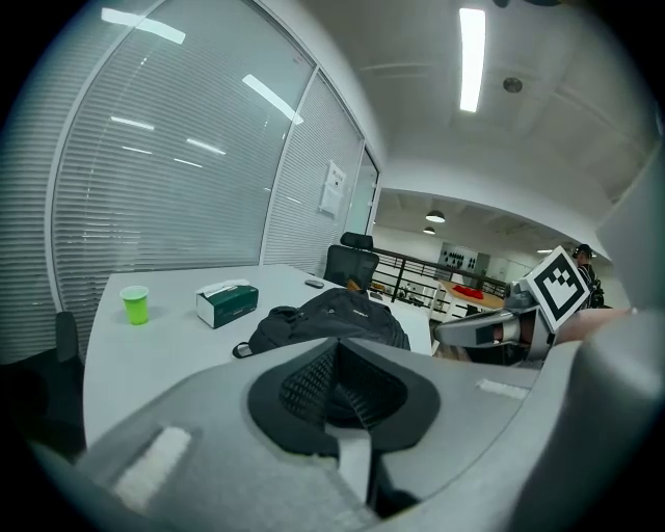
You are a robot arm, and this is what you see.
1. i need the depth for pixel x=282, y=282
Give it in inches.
29.6 inches
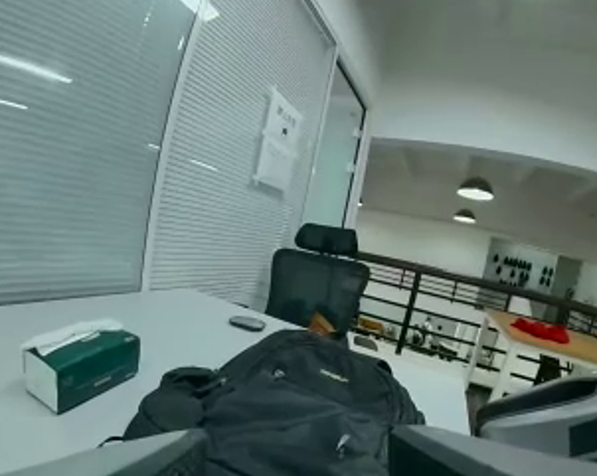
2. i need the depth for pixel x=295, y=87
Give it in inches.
62.7 inches
